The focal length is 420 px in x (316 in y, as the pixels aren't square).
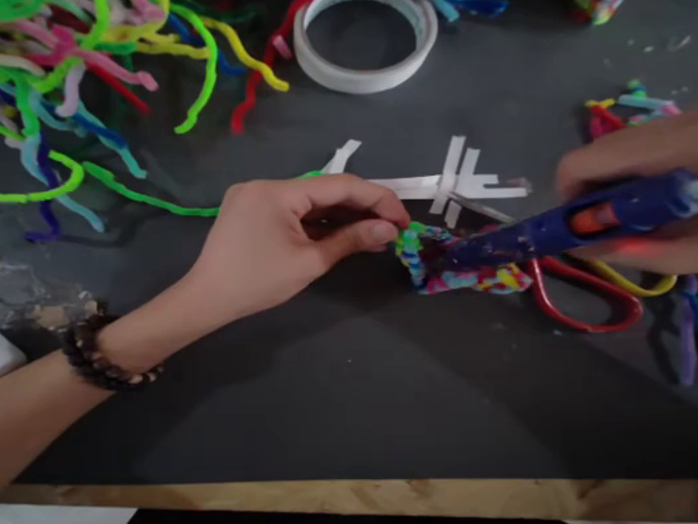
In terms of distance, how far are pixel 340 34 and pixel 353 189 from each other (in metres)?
0.168

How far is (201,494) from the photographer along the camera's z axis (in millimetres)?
245

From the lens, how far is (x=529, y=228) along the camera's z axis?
18.9 centimetres

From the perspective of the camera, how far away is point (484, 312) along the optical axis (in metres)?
0.285

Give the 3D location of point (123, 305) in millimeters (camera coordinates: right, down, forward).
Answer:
(-150, 37, 259)

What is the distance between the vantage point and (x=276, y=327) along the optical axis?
26.5cm

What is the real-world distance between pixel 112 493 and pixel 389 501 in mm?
186

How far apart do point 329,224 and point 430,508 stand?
0.257 metres

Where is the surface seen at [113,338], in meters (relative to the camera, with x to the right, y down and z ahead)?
(-0.123, 0.053, 0.200)

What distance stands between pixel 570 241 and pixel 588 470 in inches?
9.18

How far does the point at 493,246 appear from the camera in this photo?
0.662 feet

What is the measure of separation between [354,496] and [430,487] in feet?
0.169

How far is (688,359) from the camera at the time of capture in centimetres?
29.5

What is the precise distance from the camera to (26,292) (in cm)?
25.2

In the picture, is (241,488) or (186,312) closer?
(186,312)

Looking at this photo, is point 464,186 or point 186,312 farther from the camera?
point 464,186

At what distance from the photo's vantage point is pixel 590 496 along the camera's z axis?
0.281m

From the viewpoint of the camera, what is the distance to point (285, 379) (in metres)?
0.263

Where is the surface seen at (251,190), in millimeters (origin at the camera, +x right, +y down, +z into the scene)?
(-49, -46, 207)

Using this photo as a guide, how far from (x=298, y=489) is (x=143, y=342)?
0.561 ft
